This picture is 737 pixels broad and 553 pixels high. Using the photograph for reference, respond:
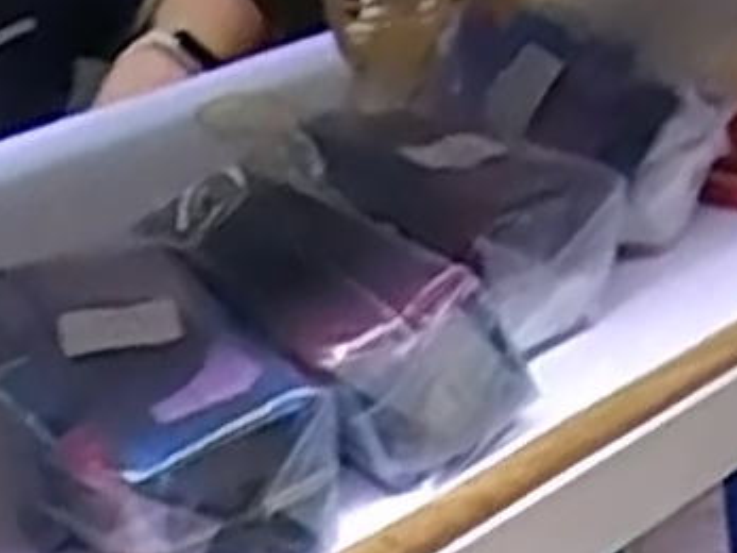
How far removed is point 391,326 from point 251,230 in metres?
0.06

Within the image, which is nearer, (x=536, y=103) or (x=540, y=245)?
(x=540, y=245)

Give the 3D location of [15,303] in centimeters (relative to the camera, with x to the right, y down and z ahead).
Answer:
(-9.4, 0.7, 43.6)

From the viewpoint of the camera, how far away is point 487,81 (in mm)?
583

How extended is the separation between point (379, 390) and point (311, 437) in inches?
1.03

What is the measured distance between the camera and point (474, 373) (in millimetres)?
438

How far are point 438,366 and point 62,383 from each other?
3.77 inches

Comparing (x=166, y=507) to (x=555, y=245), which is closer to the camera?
(x=166, y=507)

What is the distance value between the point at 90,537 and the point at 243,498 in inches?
1.51

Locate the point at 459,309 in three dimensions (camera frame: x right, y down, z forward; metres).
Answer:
(0.023, 0.008, 0.421)

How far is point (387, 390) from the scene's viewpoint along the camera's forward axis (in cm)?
41.8

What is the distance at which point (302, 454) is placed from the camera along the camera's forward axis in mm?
398

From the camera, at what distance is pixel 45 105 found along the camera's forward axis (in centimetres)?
111.8

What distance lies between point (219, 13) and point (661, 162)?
2.284 ft

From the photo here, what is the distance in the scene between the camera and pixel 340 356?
409 mm

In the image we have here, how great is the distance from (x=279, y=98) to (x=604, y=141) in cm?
18.1

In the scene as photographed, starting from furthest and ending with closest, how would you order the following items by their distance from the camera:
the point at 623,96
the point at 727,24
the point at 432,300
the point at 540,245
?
the point at 727,24, the point at 623,96, the point at 540,245, the point at 432,300

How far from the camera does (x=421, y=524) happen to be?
0.43 meters

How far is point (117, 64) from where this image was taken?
3.566ft

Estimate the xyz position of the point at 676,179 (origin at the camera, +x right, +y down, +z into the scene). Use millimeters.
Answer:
(101, -32, 545)

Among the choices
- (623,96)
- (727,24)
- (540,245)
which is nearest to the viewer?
(540,245)

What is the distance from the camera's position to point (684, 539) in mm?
697

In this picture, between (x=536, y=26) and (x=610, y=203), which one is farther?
(x=536, y=26)
